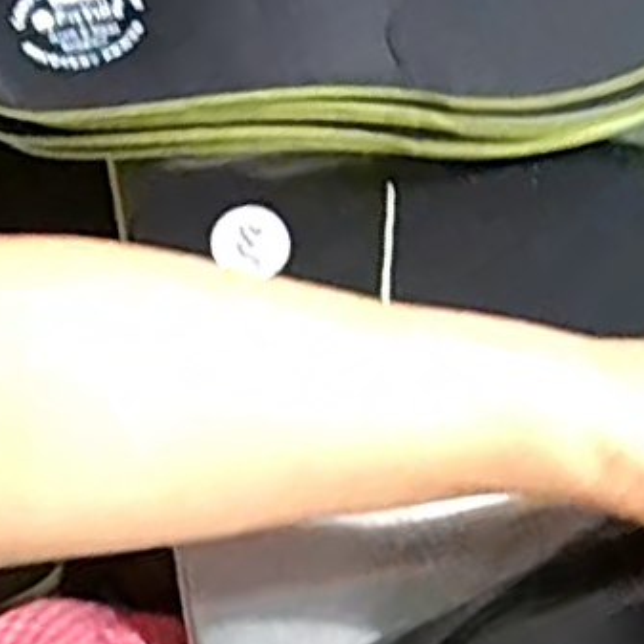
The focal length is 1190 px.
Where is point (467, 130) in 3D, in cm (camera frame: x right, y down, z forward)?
(5.0, -6.6, 40.4)

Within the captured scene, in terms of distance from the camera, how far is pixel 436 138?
1.346ft

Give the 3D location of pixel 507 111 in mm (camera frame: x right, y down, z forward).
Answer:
(63, -72, 400)

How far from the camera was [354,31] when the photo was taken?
39.1cm

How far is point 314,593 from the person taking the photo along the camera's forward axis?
0.590m

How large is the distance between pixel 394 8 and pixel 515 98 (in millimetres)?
51

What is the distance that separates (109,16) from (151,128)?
4.0cm

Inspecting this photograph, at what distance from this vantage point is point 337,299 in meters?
0.298

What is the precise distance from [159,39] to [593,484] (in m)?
0.207

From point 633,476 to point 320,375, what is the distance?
0.077 metres

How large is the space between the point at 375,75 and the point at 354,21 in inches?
0.76

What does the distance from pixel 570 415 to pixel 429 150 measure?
0.531 feet

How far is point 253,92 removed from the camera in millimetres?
383

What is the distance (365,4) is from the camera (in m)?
0.392

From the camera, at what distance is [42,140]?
1.345ft

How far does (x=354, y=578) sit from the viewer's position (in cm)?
58.6

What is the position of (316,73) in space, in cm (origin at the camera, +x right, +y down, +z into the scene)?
(-0.2, -8.2, 38.6)

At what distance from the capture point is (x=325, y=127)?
15.89 inches
